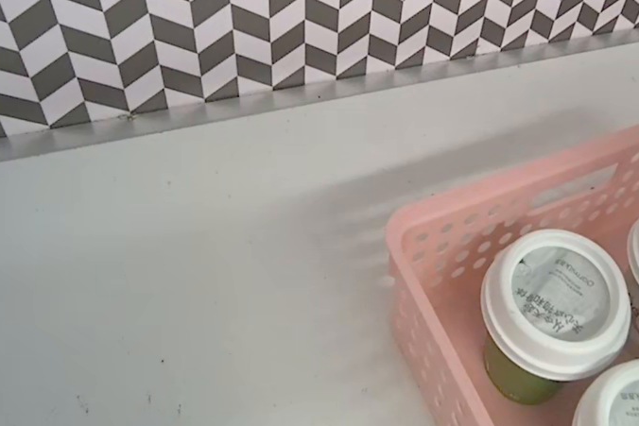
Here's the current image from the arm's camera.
Do you know how wide the yogurt tub at (x=553, y=284) is? Reply in plain English.
Side to side, the width of the yogurt tub at (x=553, y=284) is about 69 mm.
